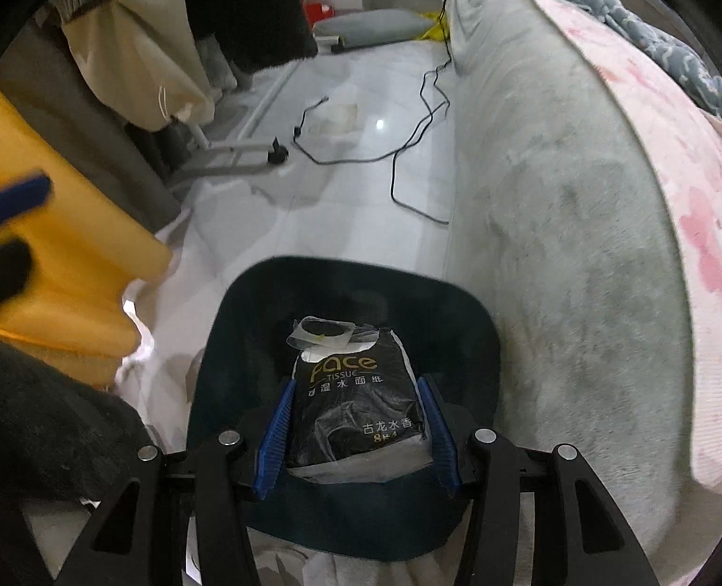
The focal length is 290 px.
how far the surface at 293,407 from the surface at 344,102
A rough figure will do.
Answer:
Roughly 828 millimeters
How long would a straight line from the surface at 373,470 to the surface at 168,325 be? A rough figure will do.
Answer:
Roughly 593 millimeters
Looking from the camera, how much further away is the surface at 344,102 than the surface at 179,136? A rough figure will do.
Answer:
Roughly 161 millimeters
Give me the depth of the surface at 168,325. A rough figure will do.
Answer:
Roughly 513 millimeters
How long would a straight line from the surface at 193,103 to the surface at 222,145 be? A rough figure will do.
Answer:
Roughly 310 millimeters
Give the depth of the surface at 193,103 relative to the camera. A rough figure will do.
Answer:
Roughly 293 millimeters
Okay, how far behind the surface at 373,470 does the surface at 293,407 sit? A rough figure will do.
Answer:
Roughly 20 millimeters
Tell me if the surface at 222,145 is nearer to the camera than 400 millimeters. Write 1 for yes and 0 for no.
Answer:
0
